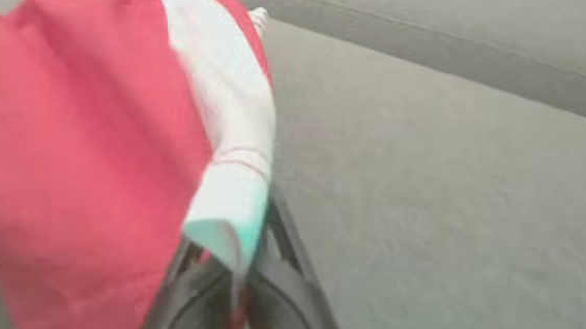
Looking at this photo, is the surface at (x=341, y=246) farther from the camera than the surface at (x=568, y=17)?
No.
Any idea how far the surface at (x=341, y=246) is from the surface at (x=585, y=28)? Answer in a sentence.
That's roughly 437 mm.
Work out how far the surface at (x=467, y=226) is from the surface at (x=558, y=106). Tell me briefly.
About 326 mm apart.
Looking at this photo, is the surface at (x=28, y=289) farther from the camera than the surface at (x=558, y=106)?
No.
Let me know the depth of the surface at (x=467, y=226). Tell me briefly.
231 mm or so.
How much more distant from the viewpoint is the surface at (x=585, y=28) than the surface at (x=462, y=118)? Answer in a sentence.
That's about 209 mm.
